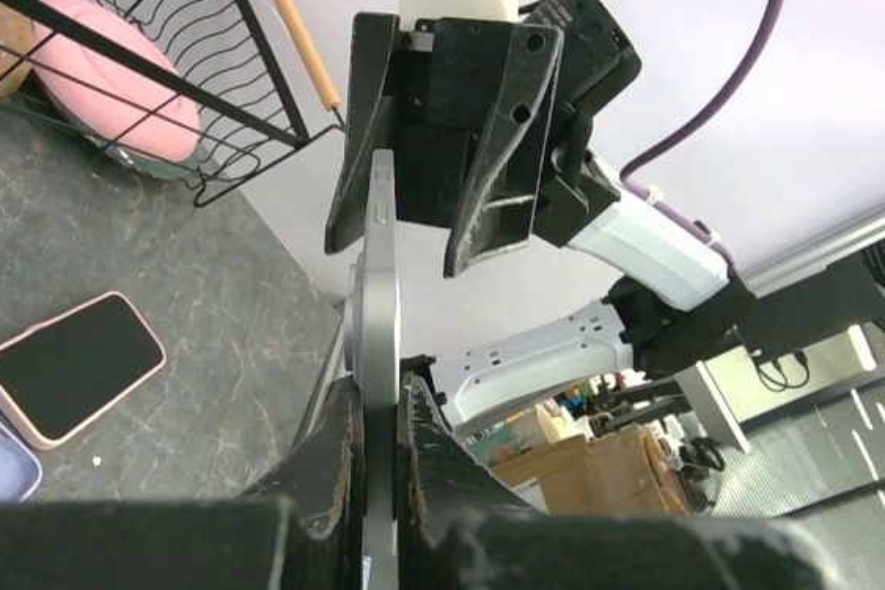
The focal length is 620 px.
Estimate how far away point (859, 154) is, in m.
0.772
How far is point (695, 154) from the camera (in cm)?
79.3
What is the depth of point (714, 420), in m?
1.178
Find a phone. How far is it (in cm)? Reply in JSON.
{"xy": [58, 375], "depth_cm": 42.9}
